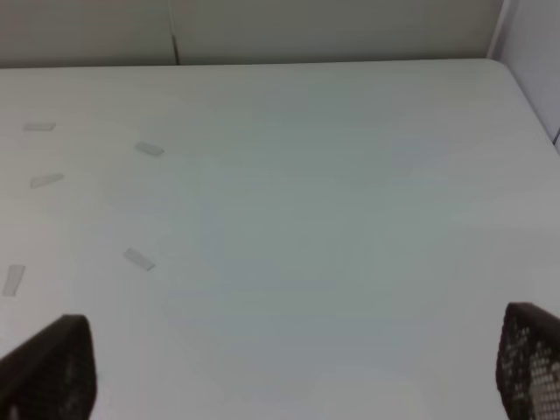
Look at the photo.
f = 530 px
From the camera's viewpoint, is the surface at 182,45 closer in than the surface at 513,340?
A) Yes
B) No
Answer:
B
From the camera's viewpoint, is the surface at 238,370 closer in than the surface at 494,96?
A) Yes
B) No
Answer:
A
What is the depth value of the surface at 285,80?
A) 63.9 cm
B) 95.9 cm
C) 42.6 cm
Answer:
A
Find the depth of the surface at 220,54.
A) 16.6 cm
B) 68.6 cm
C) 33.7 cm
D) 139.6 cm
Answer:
B
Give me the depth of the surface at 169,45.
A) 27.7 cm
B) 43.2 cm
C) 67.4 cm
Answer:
C
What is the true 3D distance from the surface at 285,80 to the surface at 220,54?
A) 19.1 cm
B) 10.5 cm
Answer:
B
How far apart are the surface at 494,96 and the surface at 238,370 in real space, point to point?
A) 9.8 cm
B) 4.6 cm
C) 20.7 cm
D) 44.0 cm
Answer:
D
